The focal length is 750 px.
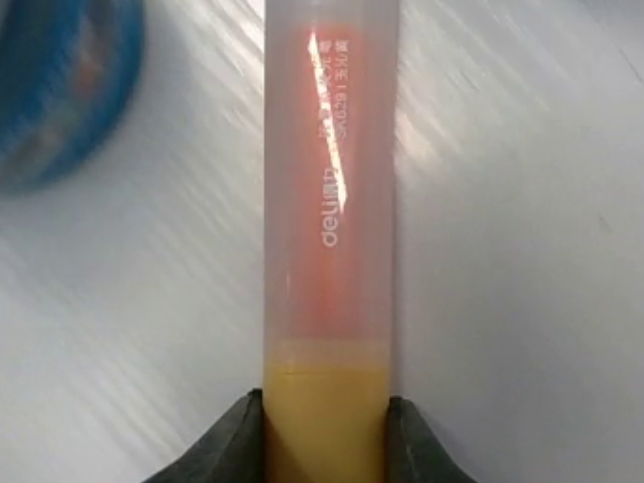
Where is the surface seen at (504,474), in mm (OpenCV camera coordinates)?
(37, 47, 145)

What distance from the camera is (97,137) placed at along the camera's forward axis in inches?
5.74

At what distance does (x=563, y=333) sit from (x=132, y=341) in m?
0.086

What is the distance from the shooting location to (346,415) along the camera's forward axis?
0.443 feet

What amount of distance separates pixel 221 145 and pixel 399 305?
47mm

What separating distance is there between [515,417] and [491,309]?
0.88 inches

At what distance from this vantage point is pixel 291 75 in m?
0.139

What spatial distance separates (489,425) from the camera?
0.145 metres

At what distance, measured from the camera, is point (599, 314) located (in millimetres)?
143

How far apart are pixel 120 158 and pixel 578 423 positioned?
105 mm

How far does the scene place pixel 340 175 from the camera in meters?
0.137

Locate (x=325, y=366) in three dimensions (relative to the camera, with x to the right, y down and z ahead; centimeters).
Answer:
(0.1, 2.3, 13.6)

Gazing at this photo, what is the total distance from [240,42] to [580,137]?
0.221 feet

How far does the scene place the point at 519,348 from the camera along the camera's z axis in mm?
144

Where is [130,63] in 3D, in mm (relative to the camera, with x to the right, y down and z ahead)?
(-35, -32, 143)

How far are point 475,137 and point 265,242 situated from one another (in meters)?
0.045

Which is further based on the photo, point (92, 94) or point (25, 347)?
point (25, 347)

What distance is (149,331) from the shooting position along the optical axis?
151 millimetres

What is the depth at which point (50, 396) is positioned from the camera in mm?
153
